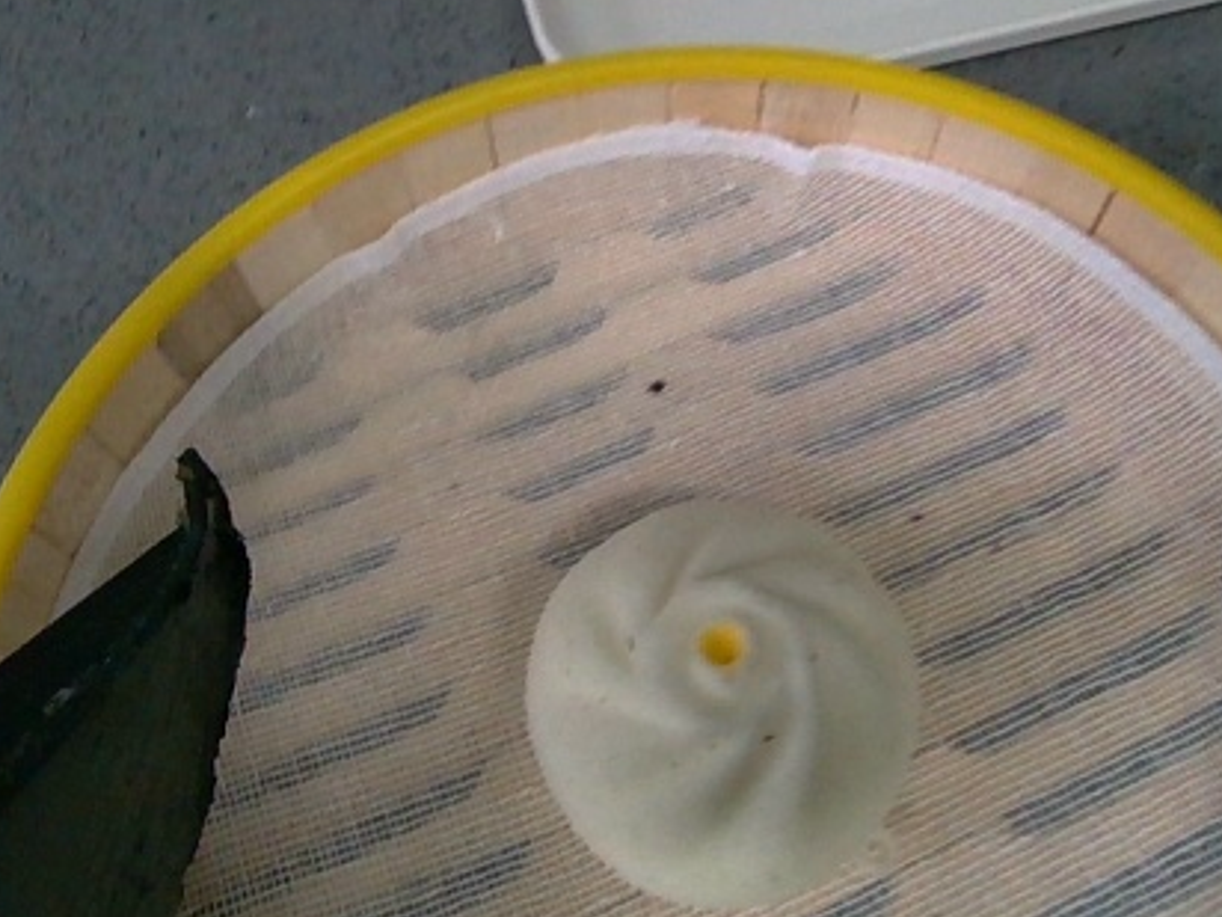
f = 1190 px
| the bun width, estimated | 5.5 cm |
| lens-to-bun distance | 15.8 cm |
